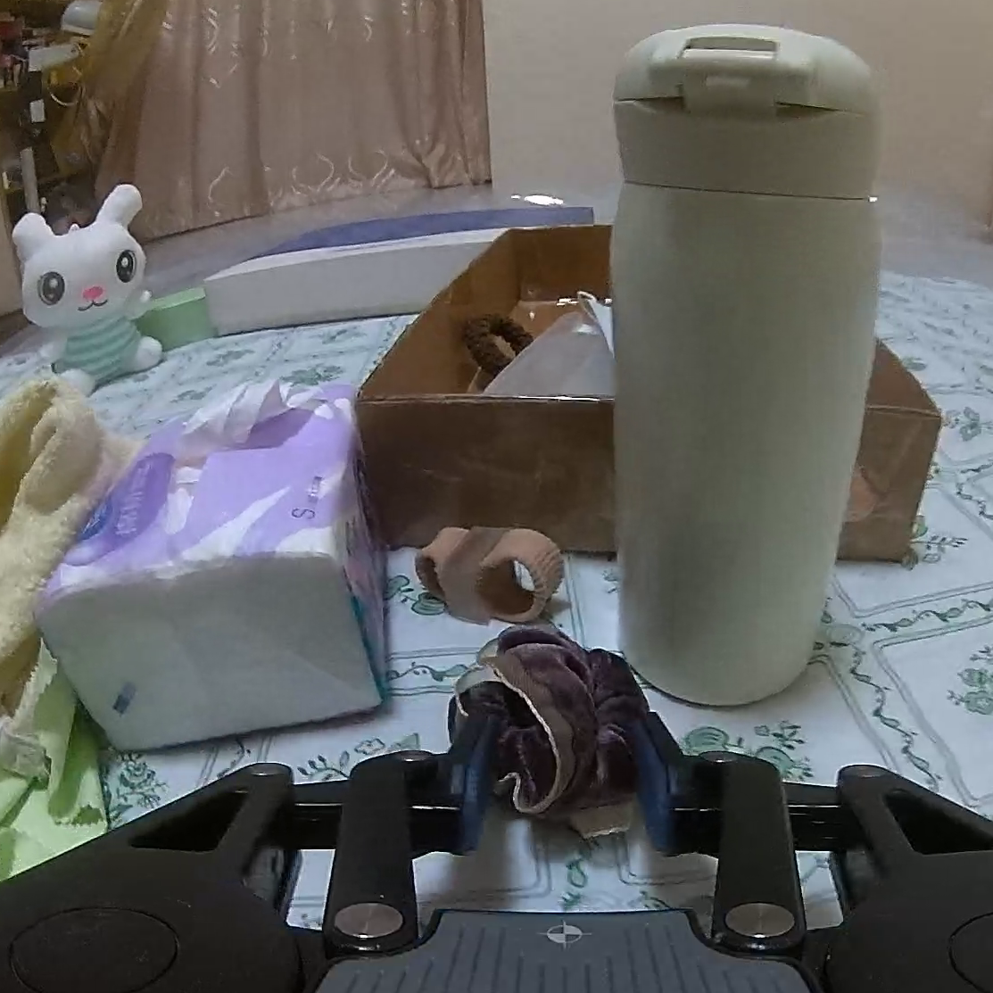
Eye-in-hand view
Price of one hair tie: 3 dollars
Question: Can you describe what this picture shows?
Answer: A black gripper is at a dark purple scrunchie on a patterned cloth, with a pale flask, a tissue pack, an open brown box and a white plush toy around it.

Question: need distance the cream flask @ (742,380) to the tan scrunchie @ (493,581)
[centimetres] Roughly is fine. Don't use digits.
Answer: eleven centimetres

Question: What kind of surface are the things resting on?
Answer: A white cloth with a green floral pattern

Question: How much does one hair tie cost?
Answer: 3 dollars

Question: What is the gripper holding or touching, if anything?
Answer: It has a dark purple velvet scrunchie between its jaws.

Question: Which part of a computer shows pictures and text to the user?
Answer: The monitor

